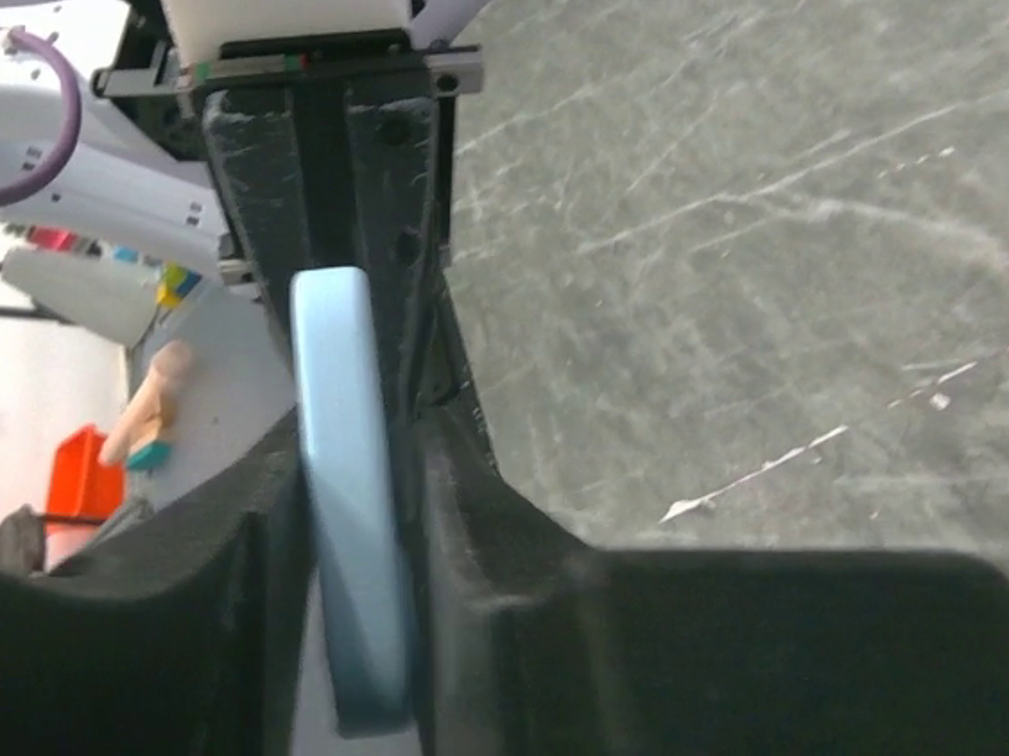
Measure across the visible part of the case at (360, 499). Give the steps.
True size ≈ 1.2 cm
Edges: (311, 506), (393, 495)
Apparent size = √((393 - 311)² + (506 - 495)²) = 83 px
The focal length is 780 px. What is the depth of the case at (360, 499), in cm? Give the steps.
Distance = focal length · true size / apparent size = 780 · 1.2 / 83 = 11.3 cm
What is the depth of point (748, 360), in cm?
43.3
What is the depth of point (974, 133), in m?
0.380
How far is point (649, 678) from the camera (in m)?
0.031
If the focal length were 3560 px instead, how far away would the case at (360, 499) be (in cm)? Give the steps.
Distance = focal length · true size / apparent size = 3560 · 1.2 / 83 = 51.5 cm
